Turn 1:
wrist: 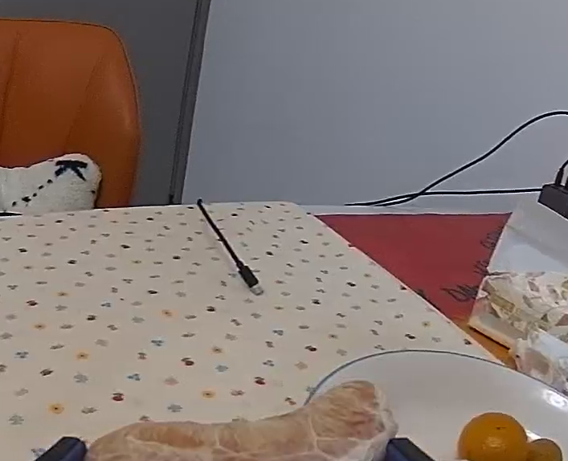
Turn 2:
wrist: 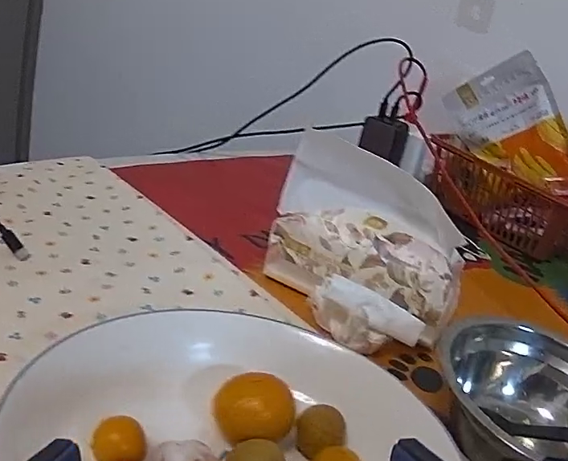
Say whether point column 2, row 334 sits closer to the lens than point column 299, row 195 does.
yes
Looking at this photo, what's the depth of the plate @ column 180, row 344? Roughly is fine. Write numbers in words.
three hundred four millimetres
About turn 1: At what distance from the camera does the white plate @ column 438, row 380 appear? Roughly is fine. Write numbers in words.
three hundred forty-four millimetres
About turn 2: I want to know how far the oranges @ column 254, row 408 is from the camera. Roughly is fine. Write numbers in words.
two hundred sixty millimetres
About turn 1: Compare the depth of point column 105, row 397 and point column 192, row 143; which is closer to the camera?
point column 105, row 397
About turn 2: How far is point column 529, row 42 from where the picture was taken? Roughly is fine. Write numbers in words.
seven hundred thirty-eight millimetres
